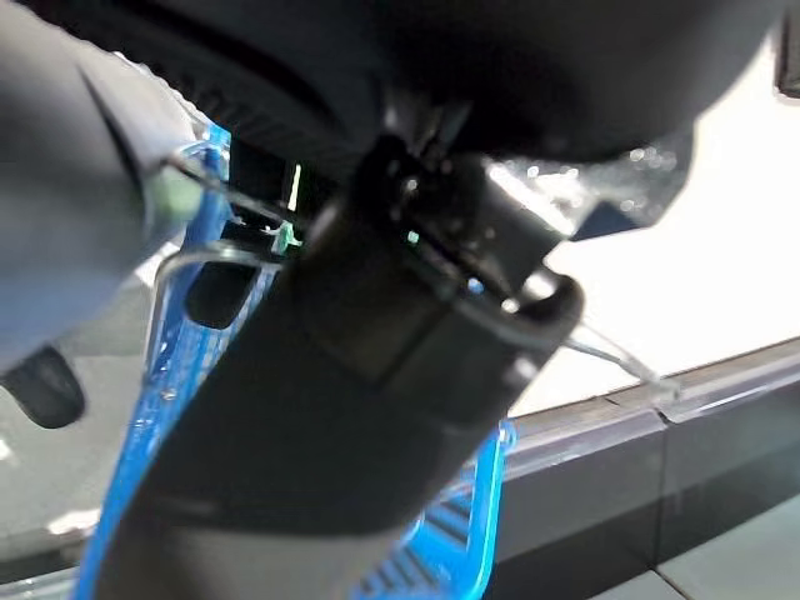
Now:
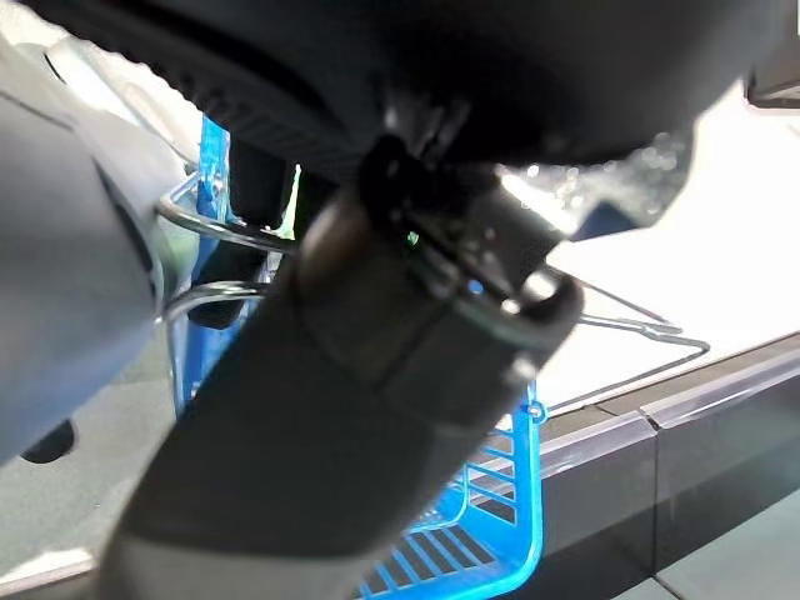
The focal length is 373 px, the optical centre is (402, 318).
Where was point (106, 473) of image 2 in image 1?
[117, 441]
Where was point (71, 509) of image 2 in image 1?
[82, 475]
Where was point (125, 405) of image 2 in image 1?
[136, 376]
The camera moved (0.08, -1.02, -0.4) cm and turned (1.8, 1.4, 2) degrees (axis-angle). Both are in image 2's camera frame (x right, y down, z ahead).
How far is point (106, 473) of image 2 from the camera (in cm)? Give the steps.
Match in image 1: (117, 441)
Lens distortion: small
With the camera's turn undone = (117, 441) rotated by (-1.8, -1.4, -2) degrees = (104, 467)
Disparity in y = 467 - 473 = -6 px, too small to triangulate
Estimated depth: about 50.6 cm
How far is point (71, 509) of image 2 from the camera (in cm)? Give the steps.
Match in image 1: (82, 475)
Lens distortion: small
With the camera's turn undone = (82, 475) rotated by (-1.8, -1.4, -2) degrees = (67, 504)
Disparity in y = 504 - 509 = -5 px, too small to triangulate
Estimated depth: about 49.8 cm
